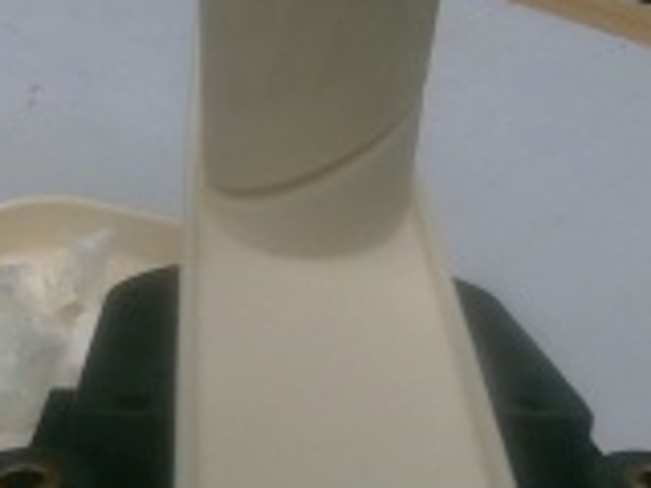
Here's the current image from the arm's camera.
Q: Which object has the greater depth, the surface at (469, 10) or the surface at (465, 107)?
A: surface at (469, 10)
Q: What's the distance to the surface at (392, 319) from the camera position? Give it in cm.
A: 9.2
Q: I want to know how far the surface at (567, 437) is from the camera. Give it in cm.
A: 8.4
Q: I need the depth offset of the surface at (120, 160) relative to the surface at (22, 473), please. Give it in cm.
A: 25.0
Q: What distance is the surface at (421, 368) from the camera at? Give it in cm.
A: 8.7
Q: Not the pixel distance, the real one: how far is the surface at (567, 437) from the surface at (421, 368)? Give it in cm.
A: 1.5
Q: Estimate the real-world distance between the surface at (465, 107) and the surface at (22, 473). Give it in cm.
A: 31.8
